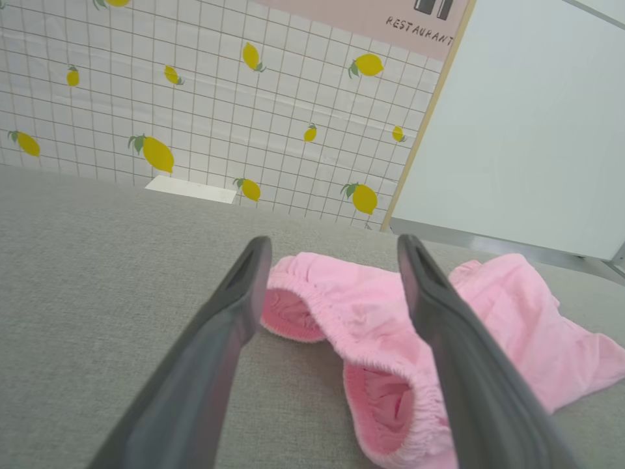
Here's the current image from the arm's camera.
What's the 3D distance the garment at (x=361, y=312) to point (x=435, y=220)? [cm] 103.7
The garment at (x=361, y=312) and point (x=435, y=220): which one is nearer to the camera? garment at (x=361, y=312)
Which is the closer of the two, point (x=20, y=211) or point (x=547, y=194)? point (x=20, y=211)
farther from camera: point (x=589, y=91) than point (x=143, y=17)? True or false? True
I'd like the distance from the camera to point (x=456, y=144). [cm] 100.5
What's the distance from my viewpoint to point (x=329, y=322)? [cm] 20.1
